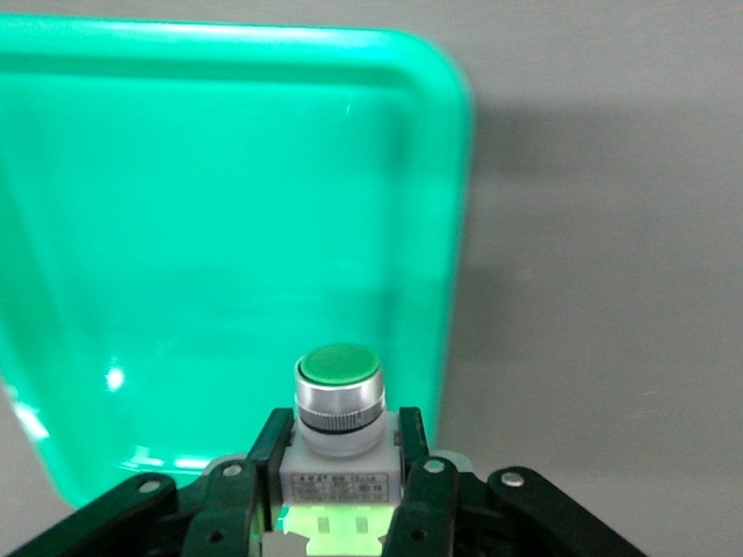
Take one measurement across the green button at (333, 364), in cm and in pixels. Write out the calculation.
Physical size: about 2.5 cm
Endpoints: (300, 364), (379, 364)
Size in pixels = 379 - 300 = 79 px
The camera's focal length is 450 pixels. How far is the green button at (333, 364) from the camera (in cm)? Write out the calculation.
Depth = focal length * physical size / size in pixels = 450 * 2.5 / 79 = 14.2 cm
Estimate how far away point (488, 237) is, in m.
0.250
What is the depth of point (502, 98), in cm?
21.5
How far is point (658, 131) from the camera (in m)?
0.220
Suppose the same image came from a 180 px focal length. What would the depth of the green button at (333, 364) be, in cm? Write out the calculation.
Depth = focal length * physical size / size in pixels = 180 * 2.5 / 79 = 5.7 cm
